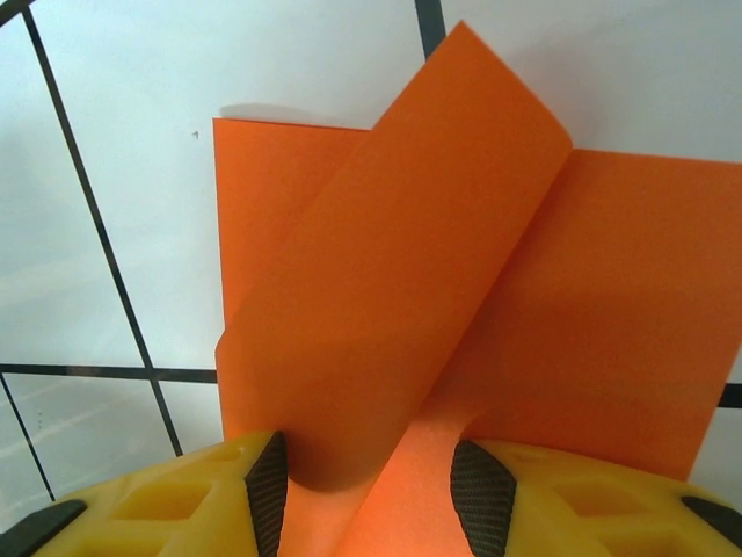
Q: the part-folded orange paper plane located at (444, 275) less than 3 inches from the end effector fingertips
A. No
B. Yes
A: B. Yes
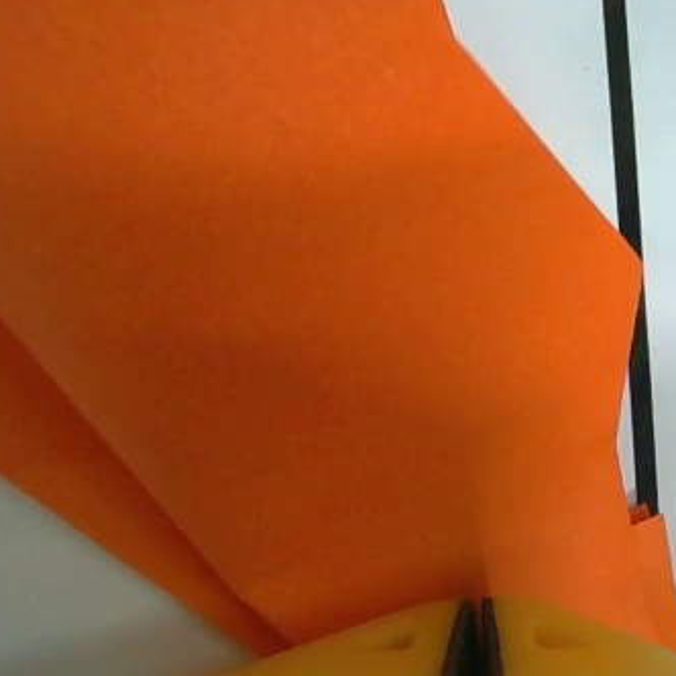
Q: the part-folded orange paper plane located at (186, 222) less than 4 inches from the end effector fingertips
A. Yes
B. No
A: A. Yes
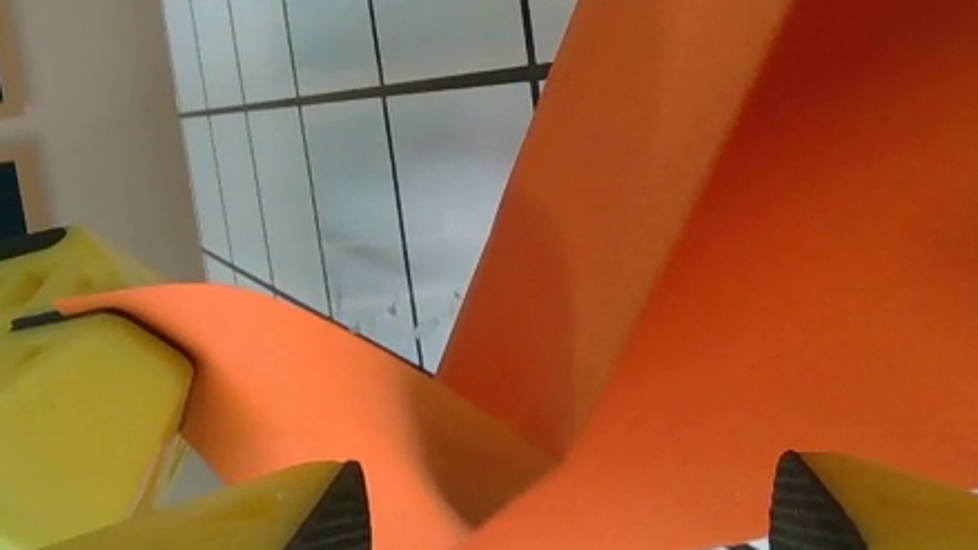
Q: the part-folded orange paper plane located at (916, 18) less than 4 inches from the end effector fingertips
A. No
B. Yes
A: B. Yes
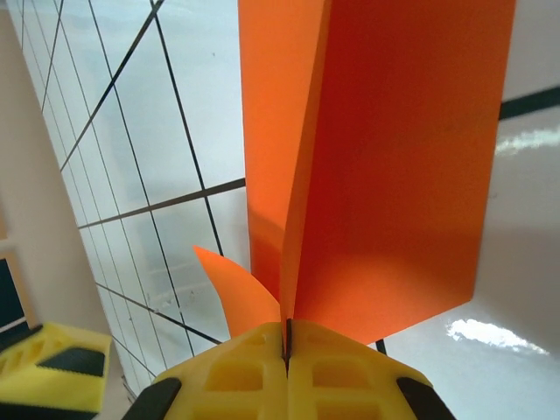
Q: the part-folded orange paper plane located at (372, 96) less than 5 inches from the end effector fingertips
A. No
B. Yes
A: B. Yes
